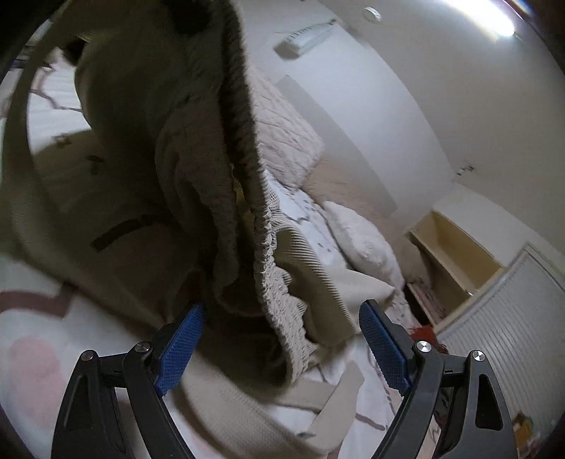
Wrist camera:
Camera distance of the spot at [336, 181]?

1109 millimetres.

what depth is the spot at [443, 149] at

About 1219 millimetres.

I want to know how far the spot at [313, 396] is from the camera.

Roughly 182 millimetres.

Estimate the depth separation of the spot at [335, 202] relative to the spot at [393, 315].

I'd say 313 millimetres.

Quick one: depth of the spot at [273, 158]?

The depth is 817 millimetres.

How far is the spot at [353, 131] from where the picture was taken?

I'd say 1176 millimetres.

